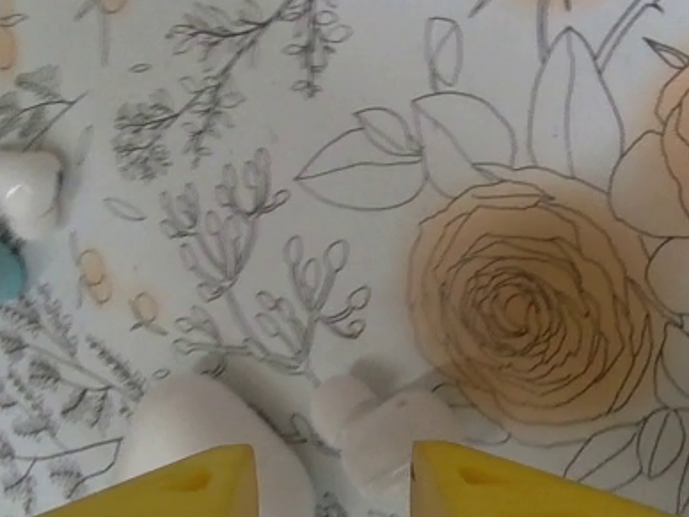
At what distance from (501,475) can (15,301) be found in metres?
0.16

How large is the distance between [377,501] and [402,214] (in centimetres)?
5.6

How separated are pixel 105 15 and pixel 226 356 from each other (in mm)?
77

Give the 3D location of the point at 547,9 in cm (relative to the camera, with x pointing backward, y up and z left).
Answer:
(-9.2, 3.3, -2.7)

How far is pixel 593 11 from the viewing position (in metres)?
0.09

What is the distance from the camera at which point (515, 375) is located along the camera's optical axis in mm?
108

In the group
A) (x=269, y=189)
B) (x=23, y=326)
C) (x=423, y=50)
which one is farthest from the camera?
(x=23, y=326)

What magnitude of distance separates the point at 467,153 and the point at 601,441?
4.6cm

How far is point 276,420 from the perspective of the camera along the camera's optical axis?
0.14m

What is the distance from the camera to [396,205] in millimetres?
113

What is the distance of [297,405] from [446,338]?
3.9cm

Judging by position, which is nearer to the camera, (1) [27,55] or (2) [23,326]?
(1) [27,55]

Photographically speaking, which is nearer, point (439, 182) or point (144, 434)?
point (439, 182)

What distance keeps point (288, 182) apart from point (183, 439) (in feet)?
0.17

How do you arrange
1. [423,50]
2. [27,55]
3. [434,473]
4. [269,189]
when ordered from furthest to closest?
[27,55]
[269,189]
[423,50]
[434,473]

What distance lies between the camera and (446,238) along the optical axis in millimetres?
109

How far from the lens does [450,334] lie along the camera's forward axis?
11.4 cm

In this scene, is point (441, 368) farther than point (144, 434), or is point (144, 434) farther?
point (144, 434)

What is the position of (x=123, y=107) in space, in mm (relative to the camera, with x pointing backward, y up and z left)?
(-147, 33, 48)

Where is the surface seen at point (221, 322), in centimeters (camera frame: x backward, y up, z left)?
(-14.5, -1.3, 2.6)

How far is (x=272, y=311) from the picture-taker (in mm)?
136

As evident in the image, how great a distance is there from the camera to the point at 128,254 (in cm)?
15.8

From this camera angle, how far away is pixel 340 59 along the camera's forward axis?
0.11 m
